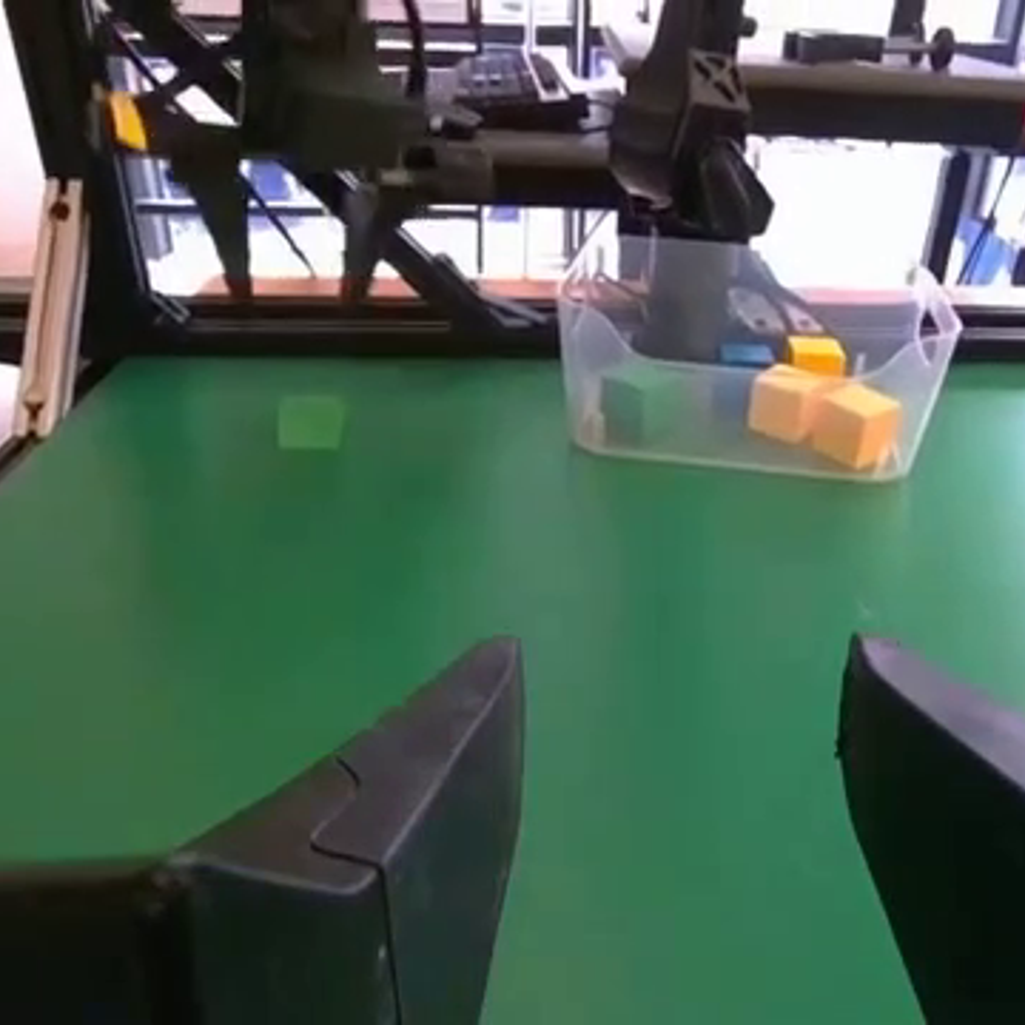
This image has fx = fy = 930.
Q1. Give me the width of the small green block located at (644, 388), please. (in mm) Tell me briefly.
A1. Around 44 mm, I'd say.

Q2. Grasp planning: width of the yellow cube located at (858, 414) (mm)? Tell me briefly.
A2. 43 mm wide.

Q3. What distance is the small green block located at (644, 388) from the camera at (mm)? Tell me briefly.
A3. About 468 mm from the camera.

